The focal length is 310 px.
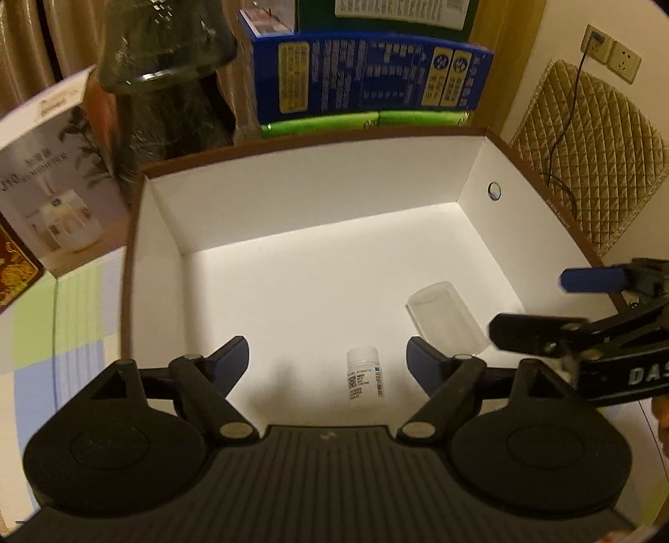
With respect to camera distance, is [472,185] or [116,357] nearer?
[116,357]

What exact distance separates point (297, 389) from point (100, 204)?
10.29 inches

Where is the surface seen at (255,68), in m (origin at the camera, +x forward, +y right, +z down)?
(0.232, -0.066, -0.178)

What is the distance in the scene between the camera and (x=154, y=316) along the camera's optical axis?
0.187 meters

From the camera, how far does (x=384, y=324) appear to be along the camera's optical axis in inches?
10.95

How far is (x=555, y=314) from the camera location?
0.802 feet

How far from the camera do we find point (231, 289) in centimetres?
28.6

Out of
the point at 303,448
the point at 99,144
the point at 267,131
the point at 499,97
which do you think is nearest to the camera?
the point at 303,448

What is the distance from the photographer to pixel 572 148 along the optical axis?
0.585m

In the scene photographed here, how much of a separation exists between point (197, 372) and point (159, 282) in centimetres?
15.6

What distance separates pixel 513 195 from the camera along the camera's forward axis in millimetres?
277

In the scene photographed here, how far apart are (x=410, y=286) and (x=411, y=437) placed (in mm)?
252

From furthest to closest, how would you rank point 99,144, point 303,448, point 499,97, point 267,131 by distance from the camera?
point 499,97
point 267,131
point 99,144
point 303,448

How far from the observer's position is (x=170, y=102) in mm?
211

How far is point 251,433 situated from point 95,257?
34.4cm

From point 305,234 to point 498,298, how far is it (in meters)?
0.219

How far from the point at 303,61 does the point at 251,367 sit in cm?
27.5

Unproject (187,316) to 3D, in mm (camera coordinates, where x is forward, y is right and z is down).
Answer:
(261, -129, 45)

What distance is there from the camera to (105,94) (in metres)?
0.204

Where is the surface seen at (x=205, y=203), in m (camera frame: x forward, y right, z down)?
(0.258, -0.110, -0.057)

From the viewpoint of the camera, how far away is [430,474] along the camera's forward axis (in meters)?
0.047

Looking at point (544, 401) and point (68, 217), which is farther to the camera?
point (68, 217)

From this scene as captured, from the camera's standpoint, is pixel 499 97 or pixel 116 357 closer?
pixel 116 357
